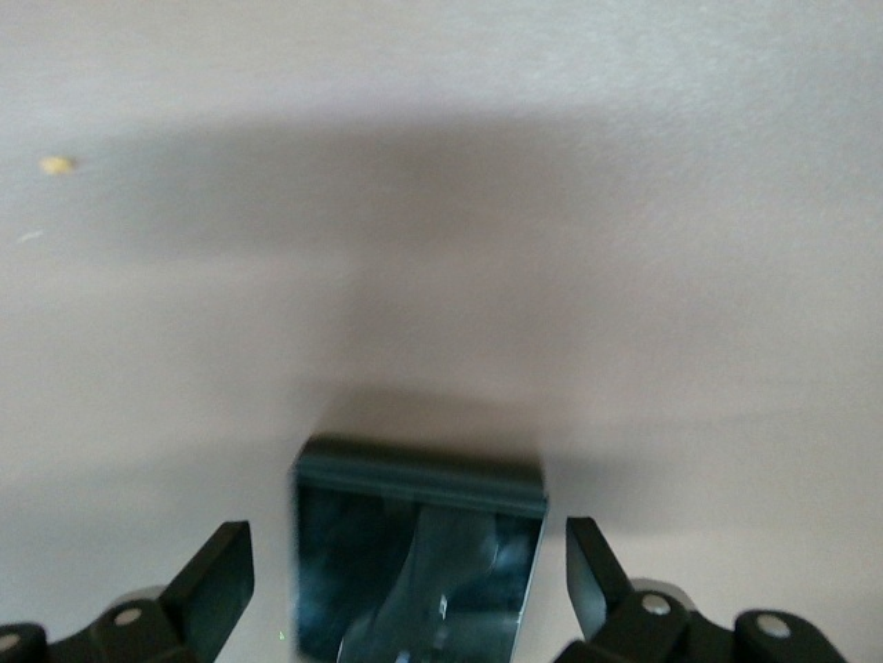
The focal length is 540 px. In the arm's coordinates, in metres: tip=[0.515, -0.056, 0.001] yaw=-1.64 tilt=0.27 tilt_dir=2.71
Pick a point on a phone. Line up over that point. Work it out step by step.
Phone: at (415, 567)
Going straight down, the gripper lands at: (409, 528)
Error right in the picture ≈ 0.004 m
Error up in the picture ≈ -0.004 m
Picture right, in the arm's axes = (cos(yaw), sin(yaw)) = (cos(-1.64), sin(-1.64)) = (-0.069, -0.998)
Picture up, in the arm's axes = (-sin(yaw), cos(yaw)) = (0.998, -0.069)
Move = error right × picture right + error up × picture up = 0.004 × (-0.069, -0.998) + (-0.004) × (0.998, -0.069) = (-0.004, -0.004) m
New position = tip + move = (0.515, -0.056) + (-0.004, -0.004) = (0.511, -0.060) m
Length of the move = √((-0.004)² + (-0.004)²) = 0.006 m
Lined up before the move (within 0.02 m)? 0.006 < 0.02, so yes
